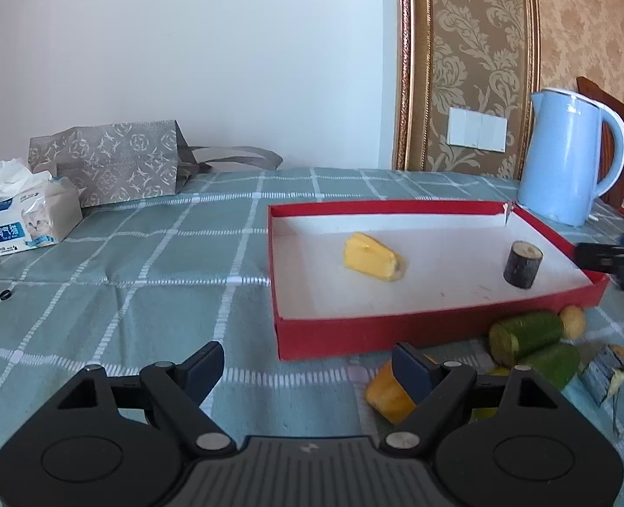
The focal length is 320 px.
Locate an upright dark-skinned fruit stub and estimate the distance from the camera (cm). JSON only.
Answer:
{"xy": [522, 264], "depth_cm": 25.0}

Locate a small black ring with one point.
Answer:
(5, 294)

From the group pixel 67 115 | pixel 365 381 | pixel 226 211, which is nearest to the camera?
pixel 365 381

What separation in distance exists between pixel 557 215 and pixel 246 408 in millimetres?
561

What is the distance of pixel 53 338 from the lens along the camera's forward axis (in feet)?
0.627

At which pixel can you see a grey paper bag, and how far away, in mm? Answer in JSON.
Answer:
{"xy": [109, 163], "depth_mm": 423}

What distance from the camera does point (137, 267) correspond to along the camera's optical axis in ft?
0.941

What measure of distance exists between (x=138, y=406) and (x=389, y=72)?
752mm

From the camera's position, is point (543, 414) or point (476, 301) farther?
point (476, 301)

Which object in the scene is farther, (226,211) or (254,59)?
(254,59)

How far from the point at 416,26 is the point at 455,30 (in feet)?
0.344

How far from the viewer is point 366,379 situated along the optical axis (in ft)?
0.597

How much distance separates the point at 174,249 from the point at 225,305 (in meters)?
0.118

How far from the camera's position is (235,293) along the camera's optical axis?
0.253m

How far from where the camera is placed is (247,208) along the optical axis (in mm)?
418

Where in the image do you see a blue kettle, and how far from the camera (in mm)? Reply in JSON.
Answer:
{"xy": [569, 153], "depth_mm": 402}

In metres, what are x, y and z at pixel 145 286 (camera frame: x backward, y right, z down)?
(-0.260, -0.148, 0.028)

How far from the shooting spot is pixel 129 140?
16.44 inches

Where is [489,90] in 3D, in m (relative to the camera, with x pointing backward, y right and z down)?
(-0.624, 0.427, -0.398)

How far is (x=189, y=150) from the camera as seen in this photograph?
52.3cm

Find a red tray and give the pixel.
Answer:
(398, 337)

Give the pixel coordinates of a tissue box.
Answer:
(26,219)

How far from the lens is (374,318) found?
0.584 ft
